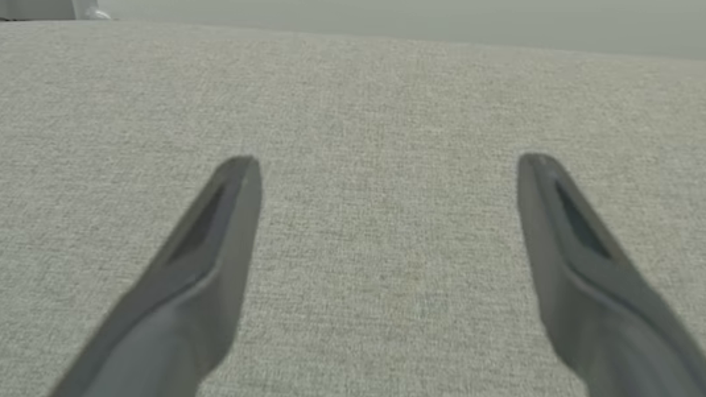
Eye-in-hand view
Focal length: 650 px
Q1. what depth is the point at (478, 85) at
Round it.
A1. 14in.

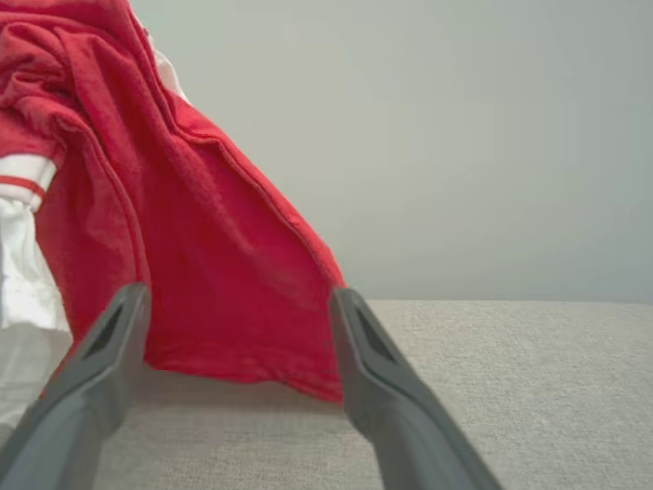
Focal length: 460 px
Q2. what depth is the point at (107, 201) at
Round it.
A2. 8in.

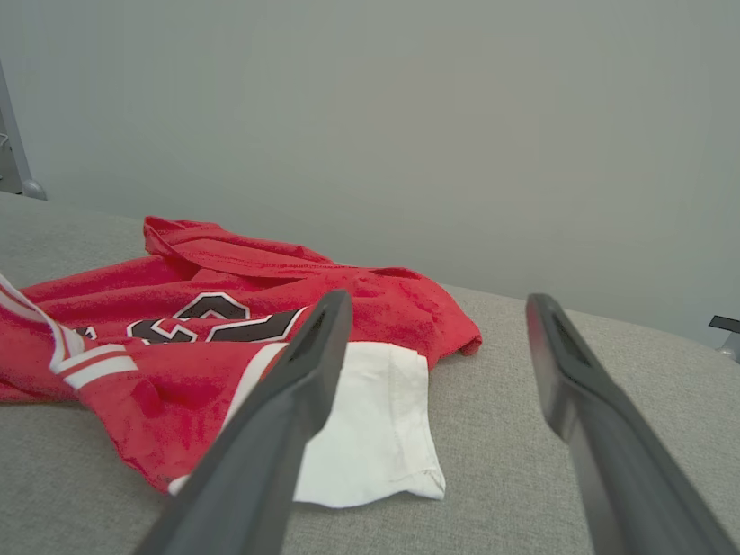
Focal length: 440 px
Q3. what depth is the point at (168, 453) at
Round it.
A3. 9in.

